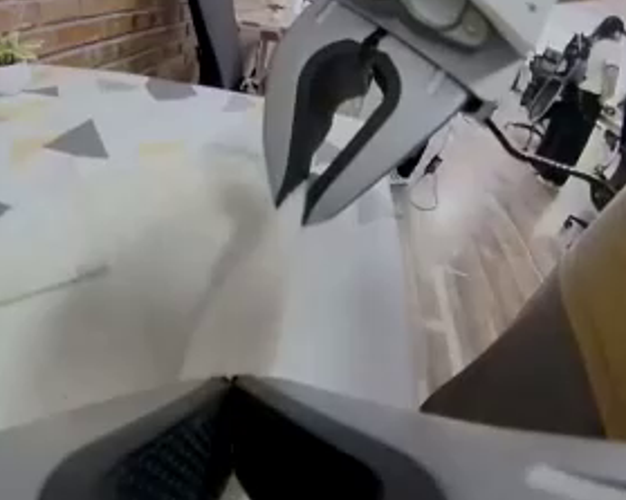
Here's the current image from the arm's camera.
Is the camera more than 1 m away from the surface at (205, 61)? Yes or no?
no
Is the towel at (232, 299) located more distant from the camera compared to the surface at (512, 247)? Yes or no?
no
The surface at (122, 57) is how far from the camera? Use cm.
approx. 68.2 cm
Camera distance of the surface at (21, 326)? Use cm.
approx. 12.7 cm
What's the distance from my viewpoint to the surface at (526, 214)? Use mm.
approx. 2283 mm
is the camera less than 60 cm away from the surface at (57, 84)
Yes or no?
yes
